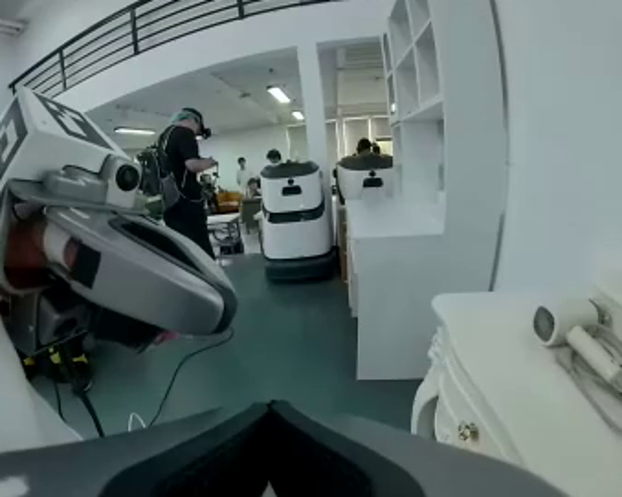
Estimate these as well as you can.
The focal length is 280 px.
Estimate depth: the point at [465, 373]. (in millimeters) Looks like 406 mm.
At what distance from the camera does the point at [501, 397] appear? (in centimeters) It's roughly 33.1 cm from the lens.
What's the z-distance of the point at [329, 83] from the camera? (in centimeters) 430.4 cm from the camera.
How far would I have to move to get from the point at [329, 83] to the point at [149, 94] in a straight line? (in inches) About 116.4 in.
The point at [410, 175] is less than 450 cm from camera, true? Yes
